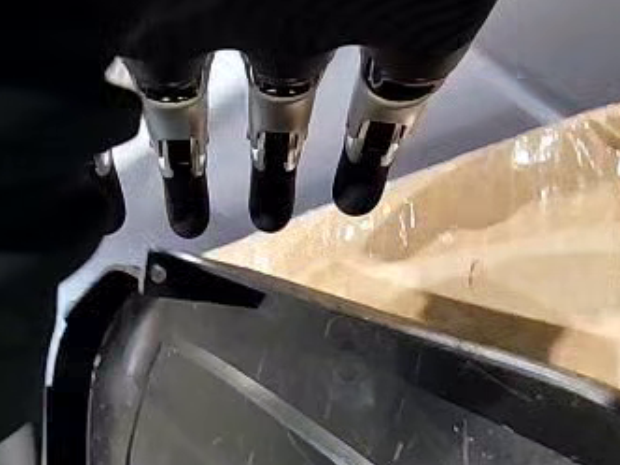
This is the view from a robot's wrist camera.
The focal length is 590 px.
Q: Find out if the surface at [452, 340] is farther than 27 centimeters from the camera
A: Nope
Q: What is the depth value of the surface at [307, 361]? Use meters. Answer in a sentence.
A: The surface at [307, 361] sits 0.164 meters from the camera.
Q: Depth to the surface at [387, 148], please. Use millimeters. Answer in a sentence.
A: In this image, the depth of the surface at [387, 148] is roughly 146 millimeters.
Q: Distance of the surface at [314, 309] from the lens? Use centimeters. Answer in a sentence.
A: The depth of the surface at [314, 309] is 16.7 centimeters.
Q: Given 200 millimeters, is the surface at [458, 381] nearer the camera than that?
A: Yep
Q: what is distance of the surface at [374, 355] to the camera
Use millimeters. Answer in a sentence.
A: The surface at [374, 355] lies at roughly 148 millimeters from the camera.
